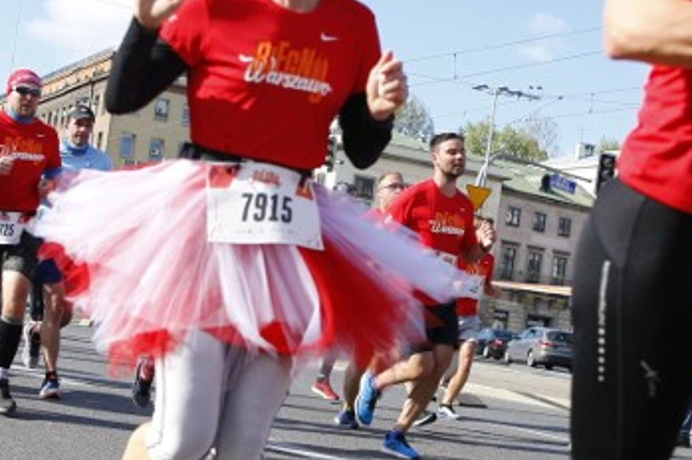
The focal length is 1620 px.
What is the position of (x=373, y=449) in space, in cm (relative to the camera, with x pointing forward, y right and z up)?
(1117, 19, -152)

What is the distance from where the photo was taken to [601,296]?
120 inches

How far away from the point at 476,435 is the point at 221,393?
32.3ft

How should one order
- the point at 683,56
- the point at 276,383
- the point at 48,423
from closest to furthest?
the point at 683,56 < the point at 276,383 < the point at 48,423

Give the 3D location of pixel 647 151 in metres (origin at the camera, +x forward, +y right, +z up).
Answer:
(3.03, 0.57, 0.15)

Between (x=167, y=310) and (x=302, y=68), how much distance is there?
0.77 metres

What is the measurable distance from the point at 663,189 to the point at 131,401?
34.0 ft

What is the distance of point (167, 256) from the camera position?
4.38 m

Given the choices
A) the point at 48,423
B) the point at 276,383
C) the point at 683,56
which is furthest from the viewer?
the point at 48,423

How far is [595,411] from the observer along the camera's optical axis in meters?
3.09

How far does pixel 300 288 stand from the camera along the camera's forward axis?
4438mm

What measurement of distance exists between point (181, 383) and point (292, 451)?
6137mm

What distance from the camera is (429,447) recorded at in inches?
469

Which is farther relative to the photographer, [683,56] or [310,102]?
[310,102]

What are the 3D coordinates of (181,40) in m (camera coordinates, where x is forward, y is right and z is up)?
(4.40, -0.44, 0.51)

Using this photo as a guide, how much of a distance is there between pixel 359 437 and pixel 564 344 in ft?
162

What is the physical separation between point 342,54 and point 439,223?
7.97m

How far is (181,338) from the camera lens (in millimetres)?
4292

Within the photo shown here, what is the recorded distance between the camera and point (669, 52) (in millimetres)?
2652

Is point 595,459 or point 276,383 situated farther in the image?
point 276,383

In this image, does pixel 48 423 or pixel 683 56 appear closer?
pixel 683 56

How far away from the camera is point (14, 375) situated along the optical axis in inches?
561

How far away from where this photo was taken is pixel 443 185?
12471 mm
